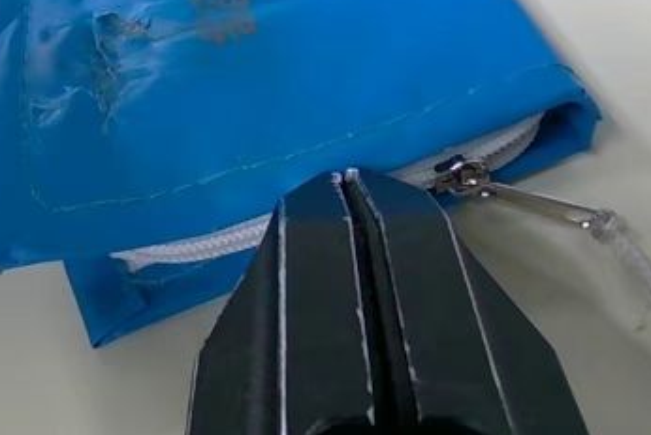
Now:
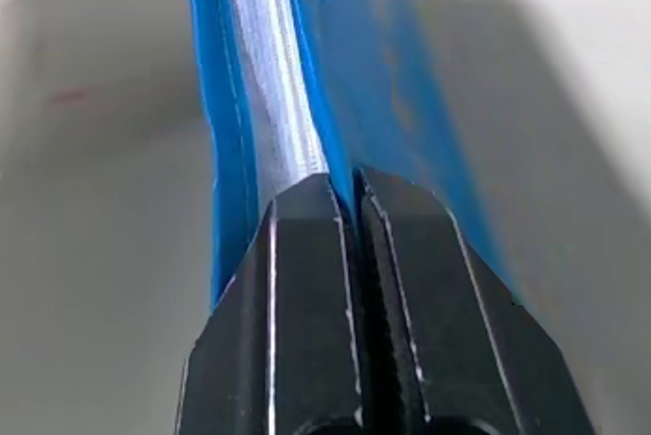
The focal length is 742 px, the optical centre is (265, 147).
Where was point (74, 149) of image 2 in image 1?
out of view
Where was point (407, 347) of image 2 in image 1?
on the gripper
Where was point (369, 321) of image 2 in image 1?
on the gripper
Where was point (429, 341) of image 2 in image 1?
on the gripper
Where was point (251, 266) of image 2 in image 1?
on the gripper
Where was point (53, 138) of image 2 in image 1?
out of view
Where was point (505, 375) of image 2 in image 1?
on the gripper
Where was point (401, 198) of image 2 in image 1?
on the gripper
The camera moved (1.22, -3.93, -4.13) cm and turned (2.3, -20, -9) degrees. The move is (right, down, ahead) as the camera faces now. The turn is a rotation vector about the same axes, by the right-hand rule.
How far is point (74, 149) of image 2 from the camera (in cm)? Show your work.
Same point in image 1: out of view, so can't triangulate
Depth ~ 23.0 cm
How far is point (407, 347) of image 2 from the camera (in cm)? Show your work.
Same point in image 1: it moves with the camera, so can't triangulate
Depth ~ 6.3 cm
